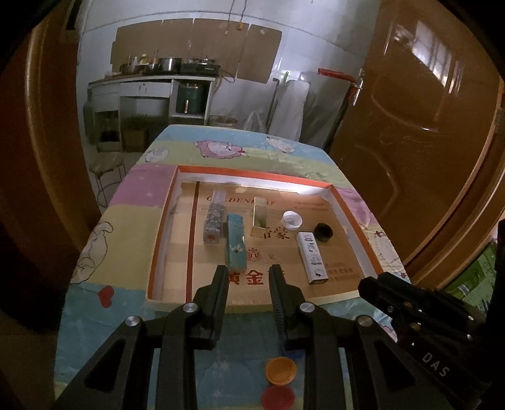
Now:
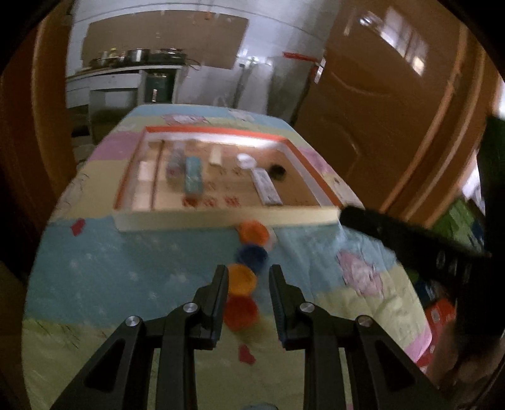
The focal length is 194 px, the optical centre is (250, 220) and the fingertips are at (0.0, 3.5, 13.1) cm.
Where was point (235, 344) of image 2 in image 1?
out of view
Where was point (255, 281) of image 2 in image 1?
[295, 370]
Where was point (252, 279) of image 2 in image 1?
[291, 367]
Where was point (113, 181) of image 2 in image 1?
[142, 238]
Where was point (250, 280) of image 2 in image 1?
[289, 368]
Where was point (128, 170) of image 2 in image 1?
[161, 232]
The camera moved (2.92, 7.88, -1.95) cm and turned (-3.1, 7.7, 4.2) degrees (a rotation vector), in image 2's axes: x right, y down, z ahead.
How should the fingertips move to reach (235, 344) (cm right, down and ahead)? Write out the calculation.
Match in image 1: out of view, so can't triangulate
Depth ≈ 13.7 cm
Right of the camera ≈ -1.2 cm
Down from the camera ≈ 10.4 cm
From the fingertips = (right, down, depth) − fingertips = (-1.2, 10.4, 13.7) − (0.0, 3.5, 13.1) = (-1.2, 6.9, 0.6) cm
If I closed now, would that point be between the fingertips? no
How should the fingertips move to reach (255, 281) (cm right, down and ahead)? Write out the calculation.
Match in image 1: (295, 370)
Lens distortion: too large to triangulate
Depth ≈ 17.3 cm
Right of the camera ≈ 0.5 cm
Down from the camera ≈ 5.7 cm
From the fingertips = (right, down, depth) − fingertips = (0.5, 5.7, 17.3) − (0.0, 3.5, 13.1) = (0.5, 2.2, 4.2) cm
If I closed now, would that point be between the fingertips? no
